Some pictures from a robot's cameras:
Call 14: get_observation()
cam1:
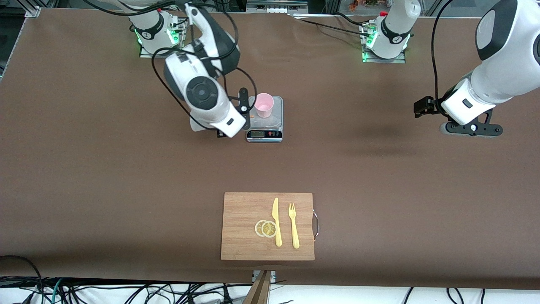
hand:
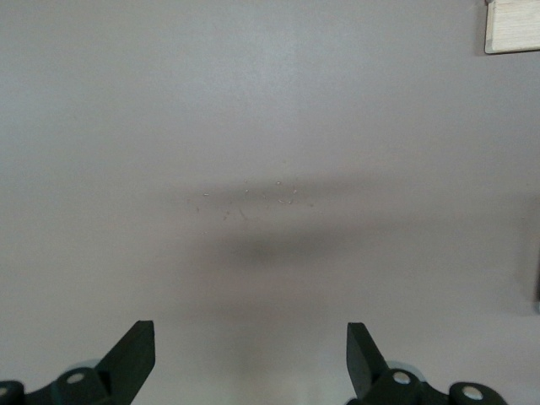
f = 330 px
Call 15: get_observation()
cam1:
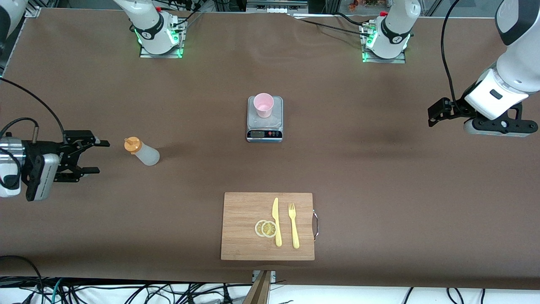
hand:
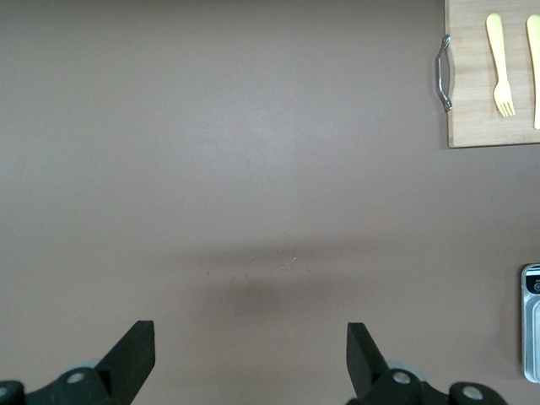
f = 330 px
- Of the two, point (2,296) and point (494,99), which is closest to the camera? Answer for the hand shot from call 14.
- Point (494,99).
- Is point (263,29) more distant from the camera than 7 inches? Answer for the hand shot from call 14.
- Yes.
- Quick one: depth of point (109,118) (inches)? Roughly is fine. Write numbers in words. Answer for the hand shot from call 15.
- Twenty-one inches.
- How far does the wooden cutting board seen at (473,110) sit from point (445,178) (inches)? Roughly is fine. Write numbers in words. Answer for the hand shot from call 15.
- Five inches.
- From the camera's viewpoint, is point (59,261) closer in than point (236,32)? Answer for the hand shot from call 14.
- No.
